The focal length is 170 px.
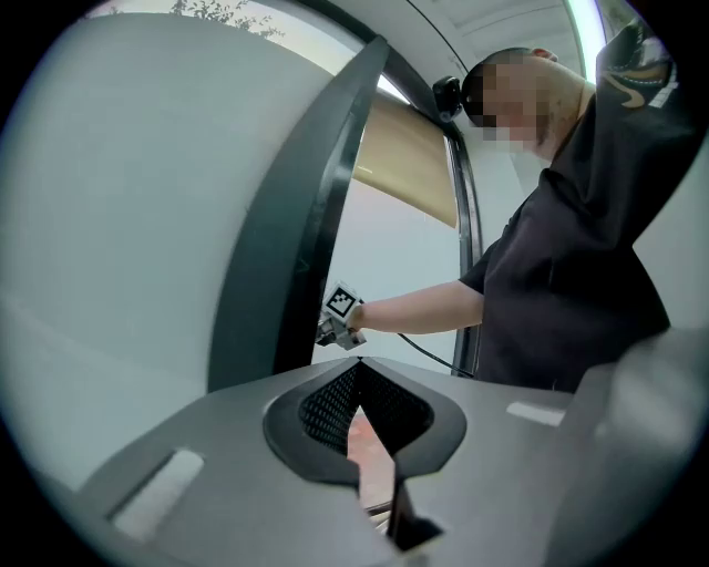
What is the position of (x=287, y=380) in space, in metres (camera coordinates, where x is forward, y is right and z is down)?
(0.076, -0.036, 0.052)

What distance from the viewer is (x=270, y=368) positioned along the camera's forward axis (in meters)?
0.144

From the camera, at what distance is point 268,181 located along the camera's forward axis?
15.2 centimetres

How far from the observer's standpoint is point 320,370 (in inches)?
3.53

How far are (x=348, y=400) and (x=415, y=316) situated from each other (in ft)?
0.961

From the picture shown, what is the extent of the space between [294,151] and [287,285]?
16.5 cm

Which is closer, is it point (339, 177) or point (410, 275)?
point (339, 177)

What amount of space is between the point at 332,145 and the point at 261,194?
137 mm

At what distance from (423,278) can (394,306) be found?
611 mm

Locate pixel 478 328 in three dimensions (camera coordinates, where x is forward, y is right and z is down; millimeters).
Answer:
(675, 572, 228)

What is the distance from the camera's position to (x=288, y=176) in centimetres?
16.5

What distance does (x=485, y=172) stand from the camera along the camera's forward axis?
2.669ft

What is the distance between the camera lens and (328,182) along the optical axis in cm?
20.1

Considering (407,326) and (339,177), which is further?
(407,326)

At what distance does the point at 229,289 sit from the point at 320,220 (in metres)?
0.125

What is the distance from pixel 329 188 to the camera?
20.3 cm

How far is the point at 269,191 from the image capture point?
0.152 metres

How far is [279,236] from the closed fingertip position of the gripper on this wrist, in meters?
0.139

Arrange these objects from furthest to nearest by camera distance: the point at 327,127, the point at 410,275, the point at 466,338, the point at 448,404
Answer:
the point at 410,275 → the point at 466,338 → the point at 327,127 → the point at 448,404

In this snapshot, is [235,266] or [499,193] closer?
[235,266]

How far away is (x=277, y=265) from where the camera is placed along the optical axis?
0.507 feet

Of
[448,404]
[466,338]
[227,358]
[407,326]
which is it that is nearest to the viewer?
[448,404]

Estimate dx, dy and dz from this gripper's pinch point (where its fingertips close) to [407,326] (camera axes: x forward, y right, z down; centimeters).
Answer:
(24.9, 10.4, 4.9)

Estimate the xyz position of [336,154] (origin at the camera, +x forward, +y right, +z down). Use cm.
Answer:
(20.9, -3.0, -18.4)

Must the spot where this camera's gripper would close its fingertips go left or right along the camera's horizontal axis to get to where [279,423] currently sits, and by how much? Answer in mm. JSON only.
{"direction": "left", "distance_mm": 36}

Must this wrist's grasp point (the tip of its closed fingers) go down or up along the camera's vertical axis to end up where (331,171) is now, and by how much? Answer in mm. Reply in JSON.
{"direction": "up", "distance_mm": 204}

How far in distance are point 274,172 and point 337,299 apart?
27.1cm
